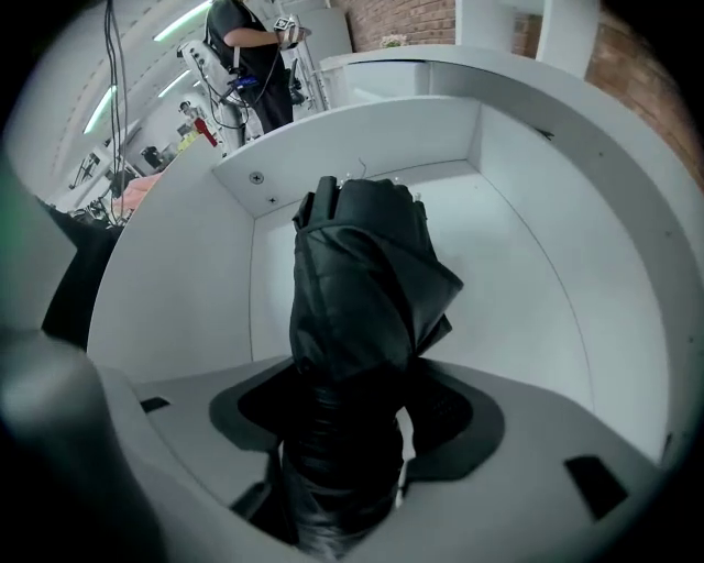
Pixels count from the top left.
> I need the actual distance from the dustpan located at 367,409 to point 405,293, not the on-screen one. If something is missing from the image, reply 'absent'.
absent
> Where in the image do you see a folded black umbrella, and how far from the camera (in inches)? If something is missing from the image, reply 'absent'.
369,275, 3.1 inches
